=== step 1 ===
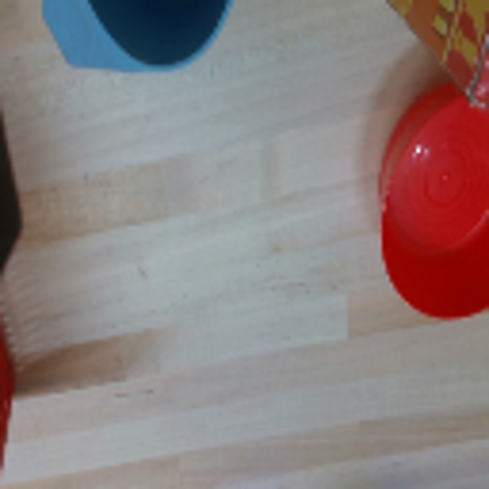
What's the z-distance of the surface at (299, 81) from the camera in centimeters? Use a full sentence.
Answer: The surface at (299, 81) has a depth from the camera of 32.0 cm.
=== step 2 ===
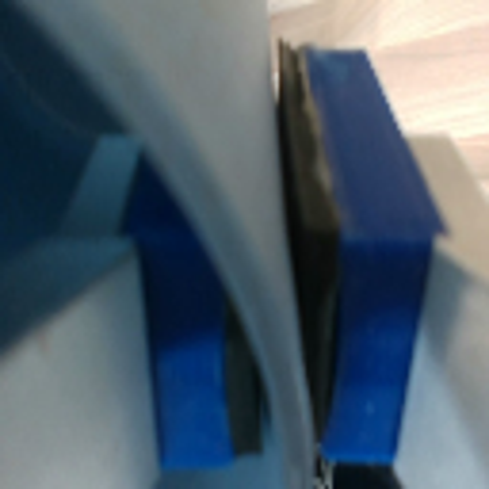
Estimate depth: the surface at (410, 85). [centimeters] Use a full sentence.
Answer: Measured from the camera, the surface at (410, 85) is 39.7 cm away.
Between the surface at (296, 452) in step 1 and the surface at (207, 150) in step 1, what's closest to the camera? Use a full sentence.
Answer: Checking the surface at (296, 452) in step 1 against the surface at (207, 150) in step 1, the one with less depth is the surface at (207, 150) in step 1.
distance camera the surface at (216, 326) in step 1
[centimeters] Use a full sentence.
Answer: The surface at (216, 326) in step 1 sits 38.9 cm from the camera.
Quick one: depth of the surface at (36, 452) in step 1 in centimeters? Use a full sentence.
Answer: The distance between the lens and the surface at (36, 452) in step 1 is 43.6 cm.
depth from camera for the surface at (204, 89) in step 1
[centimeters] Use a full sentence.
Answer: Measured from the camera, the surface at (204, 89) in step 1 is 31.9 cm away.
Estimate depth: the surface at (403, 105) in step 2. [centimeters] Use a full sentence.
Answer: In camera coordinates, the surface at (403, 105) in step 2 has a depth of 40.3 cm.
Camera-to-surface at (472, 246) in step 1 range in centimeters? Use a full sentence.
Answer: Along the camera's viewing axis, the surface at (472, 246) in step 1 is 36.8 cm out.
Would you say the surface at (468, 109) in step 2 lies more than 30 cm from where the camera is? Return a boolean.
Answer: True
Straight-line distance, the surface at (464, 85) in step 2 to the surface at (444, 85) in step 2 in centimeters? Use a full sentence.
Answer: In the real scene, the surface at (464, 85) in step 2 and the surface at (444, 85) in step 2 are separated by 1.4 cm, point to point.
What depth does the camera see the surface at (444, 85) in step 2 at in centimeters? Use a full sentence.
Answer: The estimated depth of the surface at (444, 85) in step 2 from the camera is 39.0 cm.
